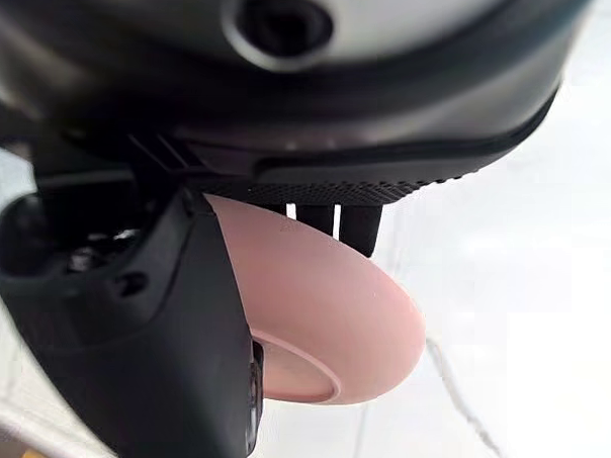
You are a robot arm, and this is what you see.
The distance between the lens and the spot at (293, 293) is 0.086 meters.
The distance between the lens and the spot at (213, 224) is 0.065 meters.
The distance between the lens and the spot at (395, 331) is 0.100 meters.
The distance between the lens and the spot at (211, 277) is 0.062 meters.
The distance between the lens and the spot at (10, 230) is 0.049 meters.
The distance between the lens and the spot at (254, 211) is 0.090 meters.
